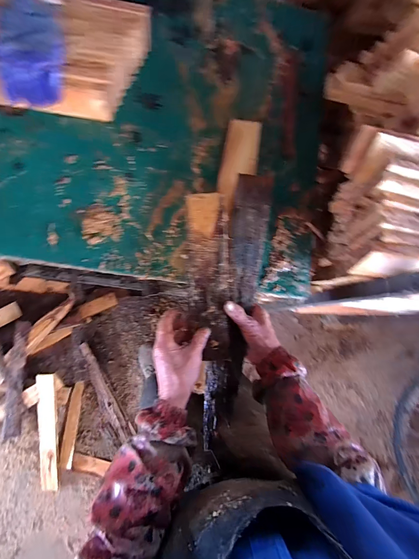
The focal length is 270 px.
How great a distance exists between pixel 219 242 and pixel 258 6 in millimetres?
563

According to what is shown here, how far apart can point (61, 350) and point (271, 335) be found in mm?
1159

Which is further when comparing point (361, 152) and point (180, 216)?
point (180, 216)

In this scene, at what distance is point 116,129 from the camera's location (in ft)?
1.768

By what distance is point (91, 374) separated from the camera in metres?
1.257

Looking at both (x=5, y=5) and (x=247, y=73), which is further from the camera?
(x=247, y=73)

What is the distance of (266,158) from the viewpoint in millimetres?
602

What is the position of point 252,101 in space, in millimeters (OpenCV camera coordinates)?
(95, -395, 600)

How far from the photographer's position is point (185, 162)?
549 millimetres

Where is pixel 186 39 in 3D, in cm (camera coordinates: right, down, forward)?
(-5.1, -51.7, 58.3)

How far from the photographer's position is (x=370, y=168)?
1.421ft

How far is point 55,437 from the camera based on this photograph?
121.7 centimetres

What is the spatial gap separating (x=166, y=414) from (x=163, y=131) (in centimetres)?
52.0

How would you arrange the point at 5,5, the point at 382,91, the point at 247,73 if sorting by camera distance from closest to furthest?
the point at 5,5 < the point at 382,91 < the point at 247,73

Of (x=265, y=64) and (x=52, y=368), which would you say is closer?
(x=265, y=64)

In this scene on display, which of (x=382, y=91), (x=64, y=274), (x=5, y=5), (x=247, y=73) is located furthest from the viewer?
(x=64, y=274)

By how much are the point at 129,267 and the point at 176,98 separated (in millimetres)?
369

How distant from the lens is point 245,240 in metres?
0.505

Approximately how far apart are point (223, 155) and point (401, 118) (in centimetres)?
31.7

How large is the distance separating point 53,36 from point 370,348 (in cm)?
170.9

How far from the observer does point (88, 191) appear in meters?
0.517

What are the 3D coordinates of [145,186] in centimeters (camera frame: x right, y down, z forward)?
(-12.6, -18.3, 53.1)

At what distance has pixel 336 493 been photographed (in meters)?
0.277
